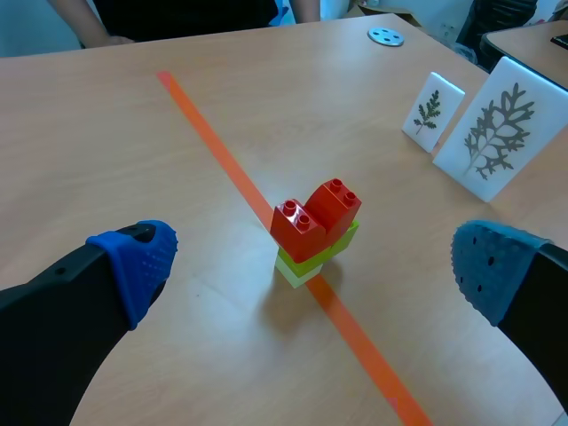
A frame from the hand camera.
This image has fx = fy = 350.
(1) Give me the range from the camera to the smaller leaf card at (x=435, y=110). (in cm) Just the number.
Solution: 46.0
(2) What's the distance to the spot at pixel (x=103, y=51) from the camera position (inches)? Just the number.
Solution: 19.7
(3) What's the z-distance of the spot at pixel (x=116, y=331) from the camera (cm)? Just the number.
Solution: 8.7
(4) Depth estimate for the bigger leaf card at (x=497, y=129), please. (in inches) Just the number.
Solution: 15.6
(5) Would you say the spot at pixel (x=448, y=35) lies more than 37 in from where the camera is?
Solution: yes
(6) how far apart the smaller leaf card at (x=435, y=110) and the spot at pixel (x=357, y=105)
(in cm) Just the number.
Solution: 10.9
